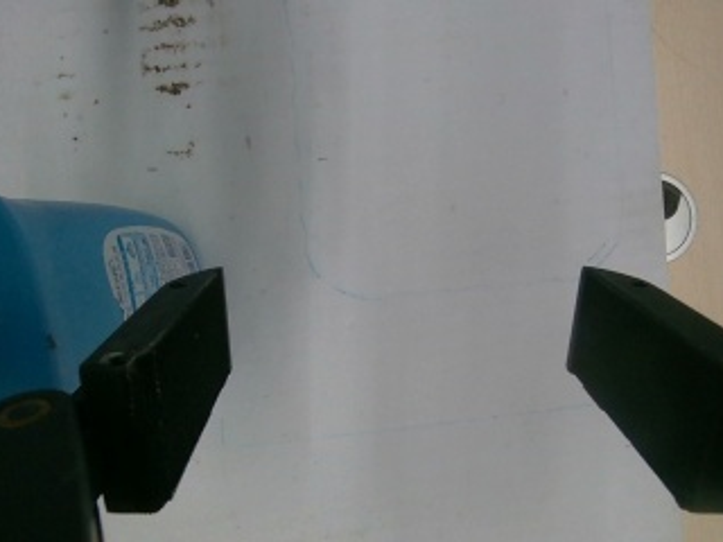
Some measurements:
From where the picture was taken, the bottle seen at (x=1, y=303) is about 9.4 centimetres away.
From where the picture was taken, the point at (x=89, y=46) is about 24.9 centimetres away.
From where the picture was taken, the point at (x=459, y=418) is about 26.9 centimetres away.
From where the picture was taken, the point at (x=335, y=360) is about 26.2 centimetres away.
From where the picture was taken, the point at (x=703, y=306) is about 30.8 centimetres away.
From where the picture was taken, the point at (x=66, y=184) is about 24.9 centimetres away.
